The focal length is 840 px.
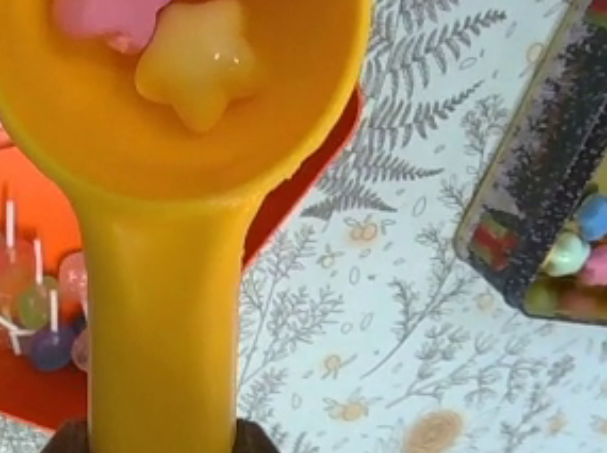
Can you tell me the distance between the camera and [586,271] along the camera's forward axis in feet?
1.507

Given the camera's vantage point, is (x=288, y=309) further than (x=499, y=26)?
Yes

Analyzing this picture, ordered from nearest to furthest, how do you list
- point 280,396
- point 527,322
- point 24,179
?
point 24,179
point 280,396
point 527,322

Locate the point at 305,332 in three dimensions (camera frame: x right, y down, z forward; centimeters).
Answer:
(0.0, 5.5, 43.0)

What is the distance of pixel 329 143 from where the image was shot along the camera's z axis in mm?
316

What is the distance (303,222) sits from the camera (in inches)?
15.56

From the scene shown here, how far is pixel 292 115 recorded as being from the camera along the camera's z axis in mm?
122

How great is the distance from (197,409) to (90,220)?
3.1 cm

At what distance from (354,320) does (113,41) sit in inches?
12.88

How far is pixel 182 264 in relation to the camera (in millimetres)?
118

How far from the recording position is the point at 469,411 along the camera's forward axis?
0.511 meters

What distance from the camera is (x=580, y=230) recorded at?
448 mm

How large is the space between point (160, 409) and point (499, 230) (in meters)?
0.313

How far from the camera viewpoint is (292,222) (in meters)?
0.393

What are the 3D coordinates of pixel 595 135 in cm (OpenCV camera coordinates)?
(11.8, -3.6, 37.3)

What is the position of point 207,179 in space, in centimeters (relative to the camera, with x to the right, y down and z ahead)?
(-1.4, -0.6, 11.8)

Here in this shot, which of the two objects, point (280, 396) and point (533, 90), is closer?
point (533, 90)

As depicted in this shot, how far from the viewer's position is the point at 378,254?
423 mm

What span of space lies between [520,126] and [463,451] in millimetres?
220

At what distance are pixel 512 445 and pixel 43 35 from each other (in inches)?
19.12

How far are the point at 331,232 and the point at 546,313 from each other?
0.355 feet

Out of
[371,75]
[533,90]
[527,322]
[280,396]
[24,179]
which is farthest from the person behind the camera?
[527,322]

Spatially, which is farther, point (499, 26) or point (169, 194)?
point (499, 26)
